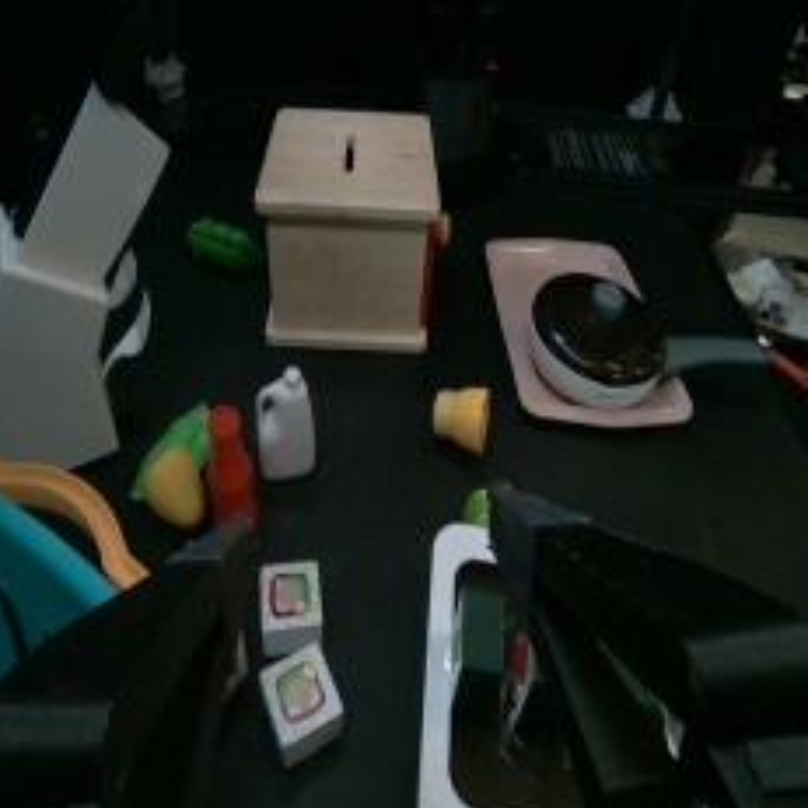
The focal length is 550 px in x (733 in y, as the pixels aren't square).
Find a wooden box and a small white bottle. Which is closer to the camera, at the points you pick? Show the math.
Wooden box: pixel (351, 229), depth ~ 43.6 cm
Small white bottle: pixel (281, 424), depth ~ 37.8 cm
Compare the depths: 37.8 < 43.6
Closer to the camera: small white bottle
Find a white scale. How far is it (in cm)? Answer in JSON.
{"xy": [491, 704], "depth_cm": 26.9}
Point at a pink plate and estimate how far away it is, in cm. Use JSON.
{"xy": [515, 292], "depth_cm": 55.2}
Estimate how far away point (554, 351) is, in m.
0.446
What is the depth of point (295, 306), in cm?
47.9
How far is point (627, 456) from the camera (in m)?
0.432
